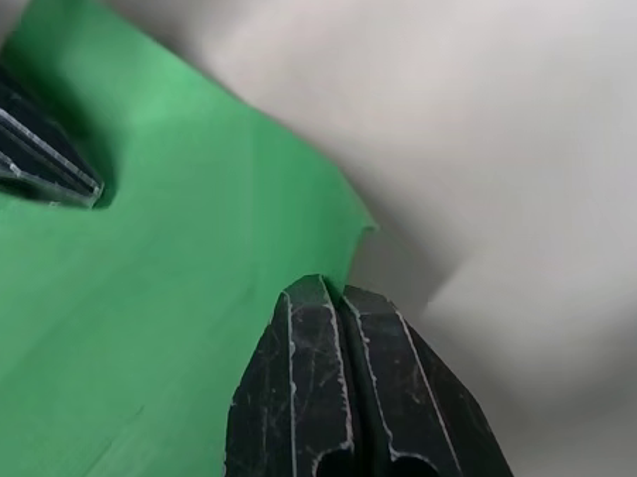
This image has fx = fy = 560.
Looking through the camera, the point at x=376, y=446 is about 6.1 centimeters away.
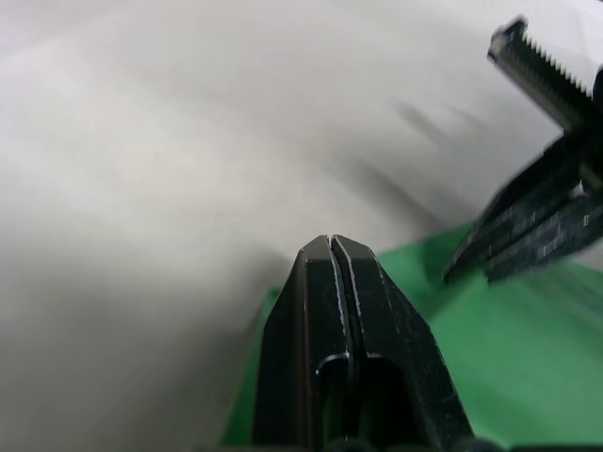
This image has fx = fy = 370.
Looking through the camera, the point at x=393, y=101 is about 19.5 centimeters away.
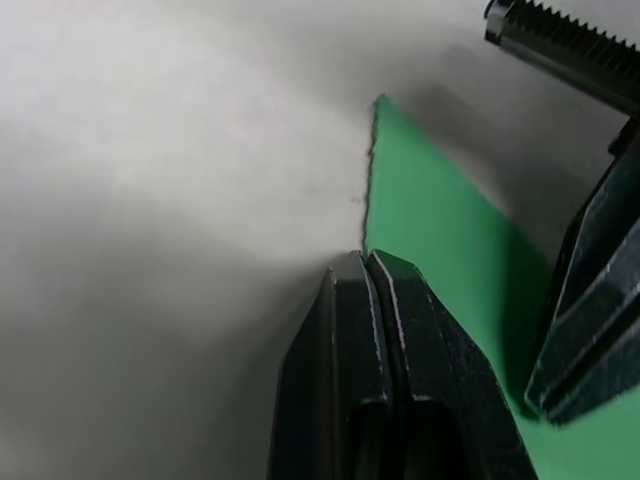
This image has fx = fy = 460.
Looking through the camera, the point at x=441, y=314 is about 7.1 centimeters away.
